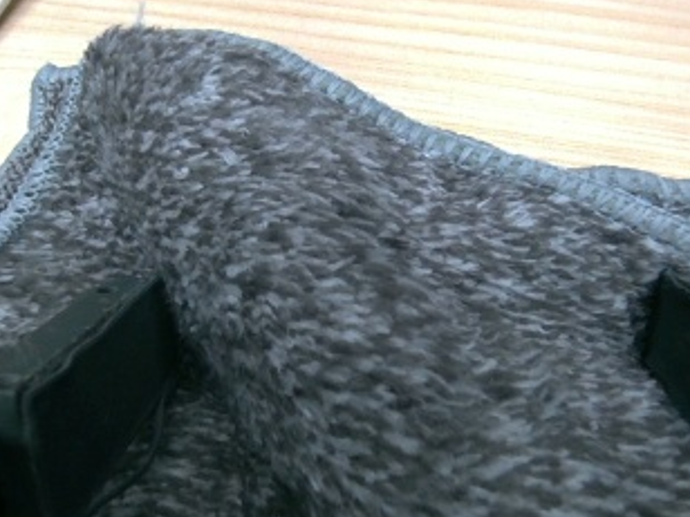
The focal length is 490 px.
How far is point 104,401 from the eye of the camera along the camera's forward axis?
0.215 ft

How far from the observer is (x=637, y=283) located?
82mm

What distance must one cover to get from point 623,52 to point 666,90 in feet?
0.060

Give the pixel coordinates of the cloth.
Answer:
(395, 298)

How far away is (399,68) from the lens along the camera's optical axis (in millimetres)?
142

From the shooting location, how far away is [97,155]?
0.099 meters

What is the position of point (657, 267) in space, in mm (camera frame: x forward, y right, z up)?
(83, 55, -2)

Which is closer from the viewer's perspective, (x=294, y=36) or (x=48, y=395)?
(x=48, y=395)

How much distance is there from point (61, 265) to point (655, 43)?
174 millimetres

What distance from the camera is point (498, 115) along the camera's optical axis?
0.439ft

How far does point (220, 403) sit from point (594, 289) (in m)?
0.065

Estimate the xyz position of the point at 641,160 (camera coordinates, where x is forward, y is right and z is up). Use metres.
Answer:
(0.126, 0.080, 0.026)

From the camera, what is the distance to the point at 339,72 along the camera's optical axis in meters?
0.141

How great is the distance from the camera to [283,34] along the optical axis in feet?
0.488

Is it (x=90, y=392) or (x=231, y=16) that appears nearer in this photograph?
(x=90, y=392)

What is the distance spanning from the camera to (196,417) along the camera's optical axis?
0.078 metres

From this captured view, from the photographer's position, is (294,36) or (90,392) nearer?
(90,392)

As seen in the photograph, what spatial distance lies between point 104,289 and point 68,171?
0.123 ft
